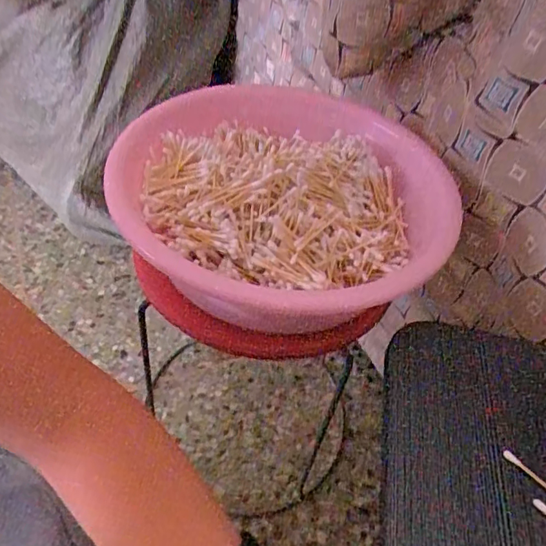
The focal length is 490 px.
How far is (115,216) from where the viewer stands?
0.424m

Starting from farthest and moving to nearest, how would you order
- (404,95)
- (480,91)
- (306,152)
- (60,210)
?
(60,210), (404,95), (306,152), (480,91)

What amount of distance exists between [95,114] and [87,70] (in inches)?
3.07

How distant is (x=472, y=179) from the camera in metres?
0.530

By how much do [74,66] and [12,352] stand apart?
0.786 metres

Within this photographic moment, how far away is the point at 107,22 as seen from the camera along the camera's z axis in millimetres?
880

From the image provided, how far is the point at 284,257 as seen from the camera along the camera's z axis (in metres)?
0.451

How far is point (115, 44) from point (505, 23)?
2.285ft

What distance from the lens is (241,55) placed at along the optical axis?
1079 millimetres

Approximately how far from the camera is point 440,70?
0.617m

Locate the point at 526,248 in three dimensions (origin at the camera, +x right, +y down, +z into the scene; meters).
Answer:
(0.273, -0.027, 0.531)

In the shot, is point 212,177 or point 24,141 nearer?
point 212,177

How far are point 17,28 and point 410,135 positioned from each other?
2.497 feet

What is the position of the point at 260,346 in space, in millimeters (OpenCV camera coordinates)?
(-13, 74, 497)

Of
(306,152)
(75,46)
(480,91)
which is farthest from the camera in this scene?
(75,46)

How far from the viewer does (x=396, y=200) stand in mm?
538

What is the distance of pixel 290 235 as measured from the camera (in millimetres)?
461

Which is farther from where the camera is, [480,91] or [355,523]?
[355,523]

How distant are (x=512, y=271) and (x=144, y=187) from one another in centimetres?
40.5

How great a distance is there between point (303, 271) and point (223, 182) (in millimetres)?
123

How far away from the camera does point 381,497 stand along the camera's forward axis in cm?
80.7

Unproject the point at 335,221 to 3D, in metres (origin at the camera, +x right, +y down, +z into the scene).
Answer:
(0.062, -0.051, 0.489)

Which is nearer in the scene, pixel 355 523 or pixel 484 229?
pixel 484 229
